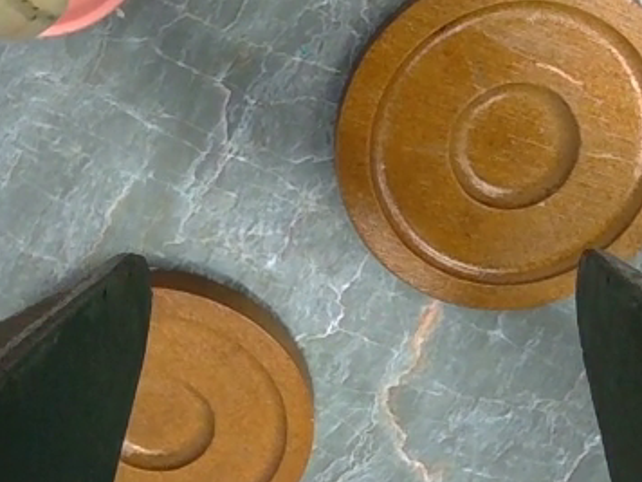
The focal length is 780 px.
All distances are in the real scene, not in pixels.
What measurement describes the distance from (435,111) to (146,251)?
0.338 ft

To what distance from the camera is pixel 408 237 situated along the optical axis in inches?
9.58

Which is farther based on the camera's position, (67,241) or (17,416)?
(67,241)

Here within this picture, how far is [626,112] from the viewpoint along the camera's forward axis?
229 mm

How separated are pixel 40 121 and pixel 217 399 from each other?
0.107m

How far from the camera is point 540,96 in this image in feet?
0.754

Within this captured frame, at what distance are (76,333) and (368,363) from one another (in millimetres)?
172

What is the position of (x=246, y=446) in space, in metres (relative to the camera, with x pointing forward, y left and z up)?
(0.278, 0.025, -0.070)

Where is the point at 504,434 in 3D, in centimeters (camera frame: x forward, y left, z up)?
(28.9, -6.8, -7.0)

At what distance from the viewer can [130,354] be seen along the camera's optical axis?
141mm

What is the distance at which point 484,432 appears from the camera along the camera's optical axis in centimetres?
28.9

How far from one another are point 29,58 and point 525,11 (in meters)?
0.145

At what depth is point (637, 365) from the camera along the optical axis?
0.373 ft

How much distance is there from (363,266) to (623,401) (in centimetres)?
14.4

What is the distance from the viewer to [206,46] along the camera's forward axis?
0.749 feet

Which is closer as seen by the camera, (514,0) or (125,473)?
(514,0)

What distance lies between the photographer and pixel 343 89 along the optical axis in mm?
234

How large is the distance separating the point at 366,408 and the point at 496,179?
9.7 centimetres

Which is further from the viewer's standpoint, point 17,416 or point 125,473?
point 125,473

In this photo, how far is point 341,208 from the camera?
0.251 meters

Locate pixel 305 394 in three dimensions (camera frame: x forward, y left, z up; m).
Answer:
(0.266, 0.005, -0.051)

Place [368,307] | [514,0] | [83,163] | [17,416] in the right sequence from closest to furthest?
1. [17,416]
2. [514,0]
3. [83,163]
4. [368,307]

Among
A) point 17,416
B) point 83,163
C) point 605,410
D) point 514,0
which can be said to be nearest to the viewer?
point 17,416
